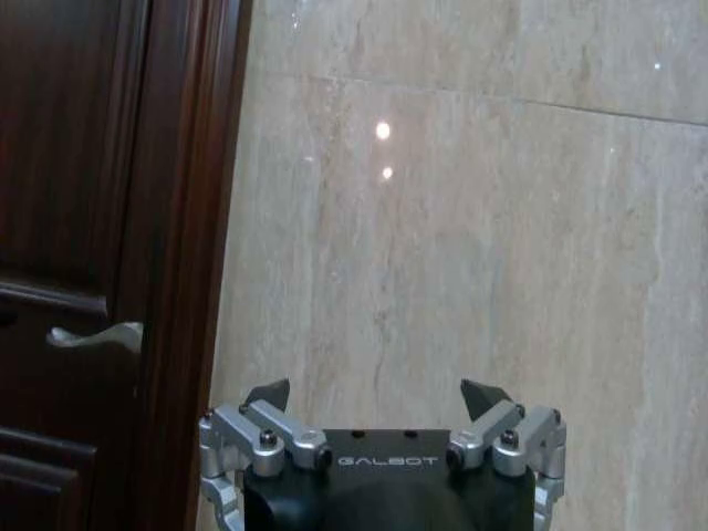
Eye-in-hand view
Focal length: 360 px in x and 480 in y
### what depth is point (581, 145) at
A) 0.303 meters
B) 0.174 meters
A

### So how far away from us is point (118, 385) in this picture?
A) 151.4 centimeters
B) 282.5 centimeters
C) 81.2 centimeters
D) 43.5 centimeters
D

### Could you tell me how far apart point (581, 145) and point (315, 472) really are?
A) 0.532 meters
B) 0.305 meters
B

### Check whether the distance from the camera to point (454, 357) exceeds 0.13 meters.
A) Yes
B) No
A

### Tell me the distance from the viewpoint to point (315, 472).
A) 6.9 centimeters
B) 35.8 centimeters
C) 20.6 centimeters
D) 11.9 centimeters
D

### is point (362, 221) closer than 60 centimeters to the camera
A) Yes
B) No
A

